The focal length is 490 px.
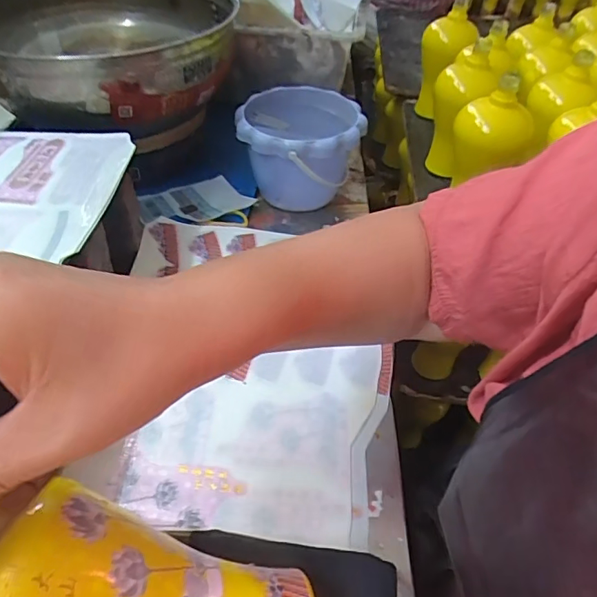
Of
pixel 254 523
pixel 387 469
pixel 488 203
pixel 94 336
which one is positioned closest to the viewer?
pixel 94 336

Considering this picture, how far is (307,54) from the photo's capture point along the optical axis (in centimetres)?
78.4

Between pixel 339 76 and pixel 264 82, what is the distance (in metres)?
0.127

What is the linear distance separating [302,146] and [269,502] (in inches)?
14.60

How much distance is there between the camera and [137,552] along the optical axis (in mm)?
222

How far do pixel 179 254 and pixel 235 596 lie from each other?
1.360ft

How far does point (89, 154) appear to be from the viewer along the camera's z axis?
480 mm

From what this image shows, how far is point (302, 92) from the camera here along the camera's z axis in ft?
2.151

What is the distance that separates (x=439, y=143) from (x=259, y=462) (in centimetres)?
64.7

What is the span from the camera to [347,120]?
646 mm

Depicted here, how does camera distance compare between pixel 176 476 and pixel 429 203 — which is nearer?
pixel 429 203

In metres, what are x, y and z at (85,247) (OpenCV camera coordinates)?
(-0.177, -0.043, 0.407)

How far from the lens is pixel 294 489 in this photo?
39.1cm

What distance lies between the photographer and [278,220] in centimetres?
64.9

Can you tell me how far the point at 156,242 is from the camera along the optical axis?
56.9cm

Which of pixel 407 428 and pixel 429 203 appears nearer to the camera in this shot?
pixel 429 203

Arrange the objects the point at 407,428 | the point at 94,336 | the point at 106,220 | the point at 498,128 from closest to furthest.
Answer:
the point at 94,336, the point at 106,220, the point at 498,128, the point at 407,428

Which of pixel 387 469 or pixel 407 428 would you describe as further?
pixel 407 428

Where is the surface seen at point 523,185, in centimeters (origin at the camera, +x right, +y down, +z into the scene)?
(12.1, -6.1, 27.0)

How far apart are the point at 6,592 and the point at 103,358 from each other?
0.325 feet

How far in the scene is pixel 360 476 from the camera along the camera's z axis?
0.404 meters

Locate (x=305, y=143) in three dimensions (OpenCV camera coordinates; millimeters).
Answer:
(8, -173, 552)

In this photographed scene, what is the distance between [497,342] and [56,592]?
0.279 meters
